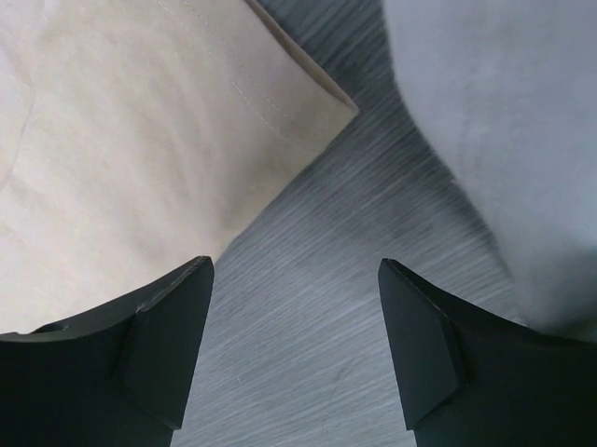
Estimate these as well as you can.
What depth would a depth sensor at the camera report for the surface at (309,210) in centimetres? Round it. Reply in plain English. In this image, the depth of the surface at (309,210) is roughly 16 cm.
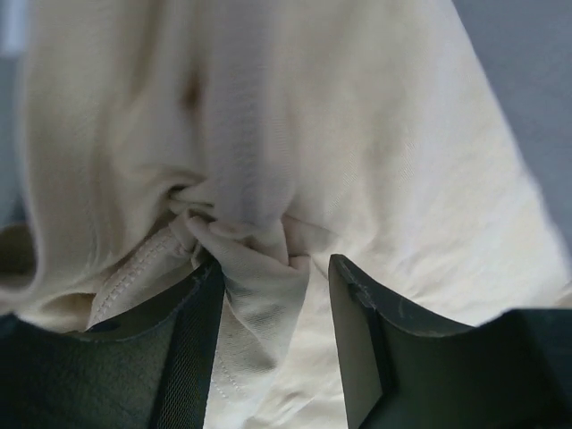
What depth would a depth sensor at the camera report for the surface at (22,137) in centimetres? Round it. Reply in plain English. In this image, the depth of the surface at (22,137) is roughly 10 cm.
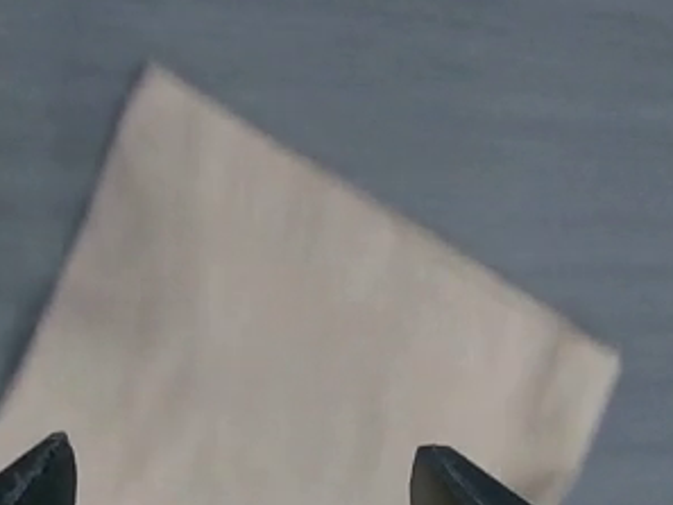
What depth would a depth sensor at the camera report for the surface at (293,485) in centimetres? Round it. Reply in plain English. In this image, the depth of the surface at (293,485) is roughly 26 cm.
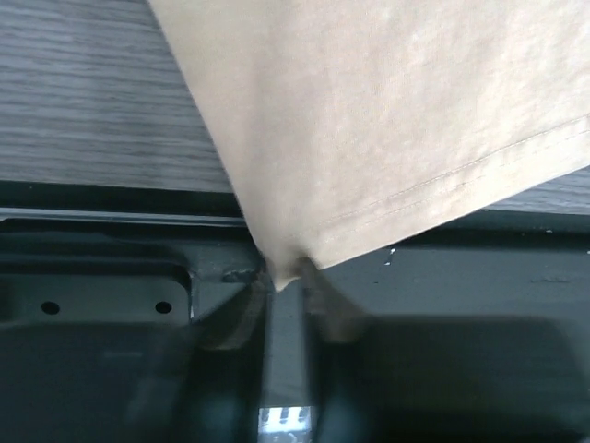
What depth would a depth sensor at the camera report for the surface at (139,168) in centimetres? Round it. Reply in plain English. In this image, the depth of the surface at (139,168) is roughly 12 cm.
